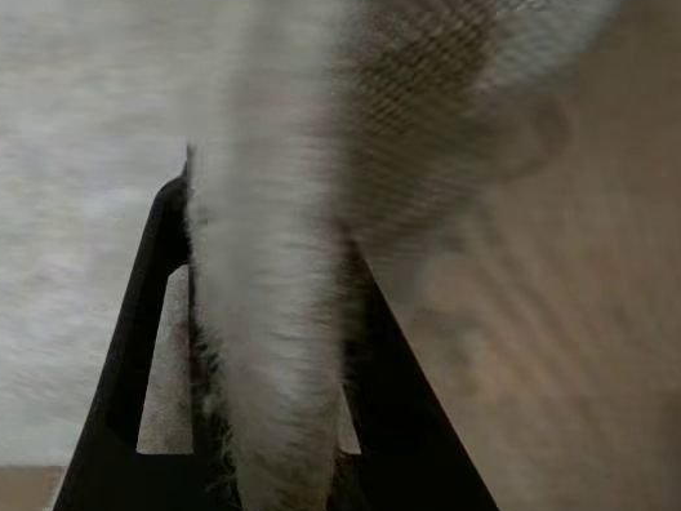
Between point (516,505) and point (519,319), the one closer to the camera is point (519,319).
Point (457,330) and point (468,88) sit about 0.148 m from each other.
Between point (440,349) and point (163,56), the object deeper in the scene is point (440,349).
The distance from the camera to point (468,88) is 0.254 m.
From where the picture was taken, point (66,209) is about 0.332 m away.
